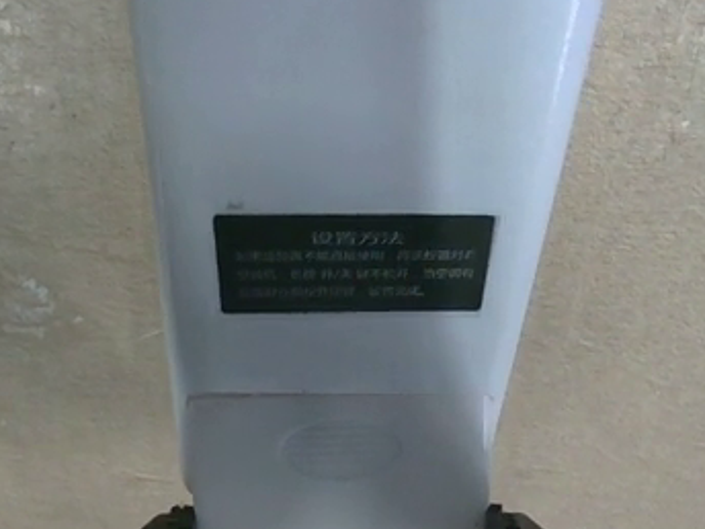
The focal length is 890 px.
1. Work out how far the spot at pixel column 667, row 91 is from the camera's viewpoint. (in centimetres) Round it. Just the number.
13
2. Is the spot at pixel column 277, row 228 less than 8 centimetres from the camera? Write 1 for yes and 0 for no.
0
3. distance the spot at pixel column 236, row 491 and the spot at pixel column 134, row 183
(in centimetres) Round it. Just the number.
5
